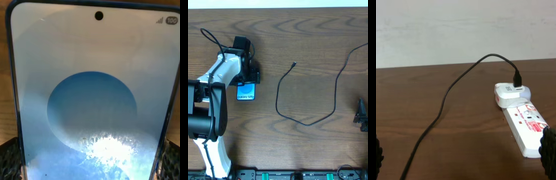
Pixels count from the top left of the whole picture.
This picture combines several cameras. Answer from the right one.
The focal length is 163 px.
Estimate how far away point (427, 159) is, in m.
0.274
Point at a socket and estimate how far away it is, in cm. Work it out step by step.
Location: (526, 124)
Edges: (514, 136), (545, 121)
Size in the image = √((545 - 514)² + (136 - 121)²) = 34 px
Physical size ≈ 6.6 cm
Depth = focal length · physical size / size in the image = 163 · 6.6 / 34 = 31.6 cm
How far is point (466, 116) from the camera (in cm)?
36.2
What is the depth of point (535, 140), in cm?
26.6
